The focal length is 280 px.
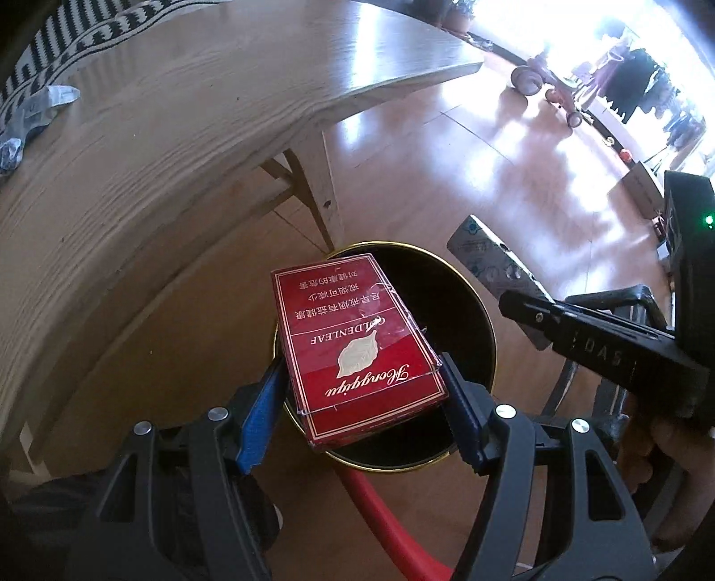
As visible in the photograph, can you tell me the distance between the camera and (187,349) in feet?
1.518

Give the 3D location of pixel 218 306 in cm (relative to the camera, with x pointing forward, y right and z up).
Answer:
(50.5, -28.4, -3.4)

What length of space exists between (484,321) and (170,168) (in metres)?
0.327

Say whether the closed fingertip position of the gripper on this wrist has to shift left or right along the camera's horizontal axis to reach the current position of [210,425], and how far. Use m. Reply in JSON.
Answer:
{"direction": "left", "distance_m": 0.044}

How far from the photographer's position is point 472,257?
194 millimetres

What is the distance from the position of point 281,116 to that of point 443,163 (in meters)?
0.839

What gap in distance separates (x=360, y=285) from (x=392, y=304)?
1.8 cm

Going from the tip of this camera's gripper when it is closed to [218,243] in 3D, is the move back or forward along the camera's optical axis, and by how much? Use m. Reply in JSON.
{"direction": "forward", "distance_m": 0.204}

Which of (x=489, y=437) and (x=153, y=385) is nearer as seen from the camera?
(x=489, y=437)

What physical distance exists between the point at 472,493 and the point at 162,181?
745 millimetres

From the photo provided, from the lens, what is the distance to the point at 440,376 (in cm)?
9.8

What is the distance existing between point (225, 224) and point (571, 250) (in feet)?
3.606

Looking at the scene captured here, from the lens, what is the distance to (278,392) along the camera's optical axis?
0.097 metres

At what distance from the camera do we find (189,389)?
437 mm

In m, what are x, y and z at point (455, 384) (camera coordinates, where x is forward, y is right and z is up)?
(0.091, 0.035, -0.034)

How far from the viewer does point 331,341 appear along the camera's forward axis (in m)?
0.108

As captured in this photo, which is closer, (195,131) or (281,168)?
(195,131)

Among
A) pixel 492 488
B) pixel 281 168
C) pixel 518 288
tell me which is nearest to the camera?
pixel 492 488

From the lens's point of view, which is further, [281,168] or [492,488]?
[281,168]

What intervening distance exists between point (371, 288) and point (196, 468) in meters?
0.103

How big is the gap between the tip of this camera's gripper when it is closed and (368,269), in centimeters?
4.6

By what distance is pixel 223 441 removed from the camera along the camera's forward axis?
6.3 cm

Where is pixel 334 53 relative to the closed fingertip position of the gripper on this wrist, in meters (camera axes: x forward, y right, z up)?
(0.010, -0.017, 0.202)

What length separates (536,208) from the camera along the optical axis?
838 mm

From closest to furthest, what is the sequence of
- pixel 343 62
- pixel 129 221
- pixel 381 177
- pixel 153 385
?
pixel 129 221, pixel 343 62, pixel 153 385, pixel 381 177

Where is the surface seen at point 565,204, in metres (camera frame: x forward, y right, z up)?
(0.913, 0.905, 0.376)

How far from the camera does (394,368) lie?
0.331 feet
